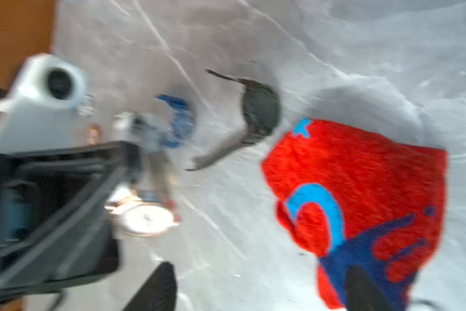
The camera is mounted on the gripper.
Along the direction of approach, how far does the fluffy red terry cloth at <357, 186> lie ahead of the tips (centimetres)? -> Estimated 11.0 centimetres.
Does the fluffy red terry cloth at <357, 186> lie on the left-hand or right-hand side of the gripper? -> From what I can see, right.
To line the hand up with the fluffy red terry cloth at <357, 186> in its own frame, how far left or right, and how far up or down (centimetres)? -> You'd move 6.8 centimetres to the right and 5.2 centimetres down.
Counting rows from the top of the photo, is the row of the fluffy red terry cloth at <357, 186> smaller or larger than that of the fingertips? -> The row number is smaller for the fluffy red terry cloth at <357, 186>.
